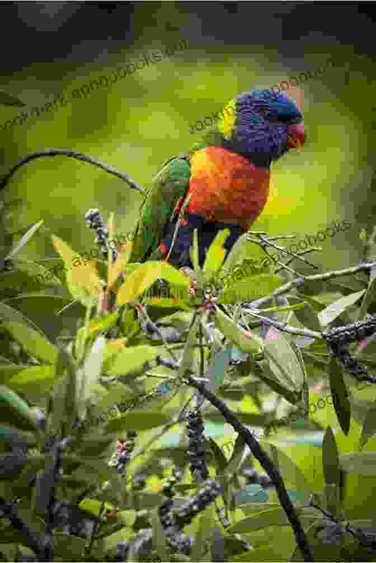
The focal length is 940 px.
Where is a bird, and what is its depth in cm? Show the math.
Position in the image: (217, 180)
Edge pixels: (142, 261), (291, 99)
Size in pixels = √((291 − 142)² + (261 − 99)²) = 220 px
Actual size ≈ 14.0 cm
Distance = focal length × actual size / size in pixels = 940 × 14.0 / 220 = 59.8 cm
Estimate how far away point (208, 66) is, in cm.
82.4
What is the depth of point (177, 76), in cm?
80.7
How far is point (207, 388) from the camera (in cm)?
35.6
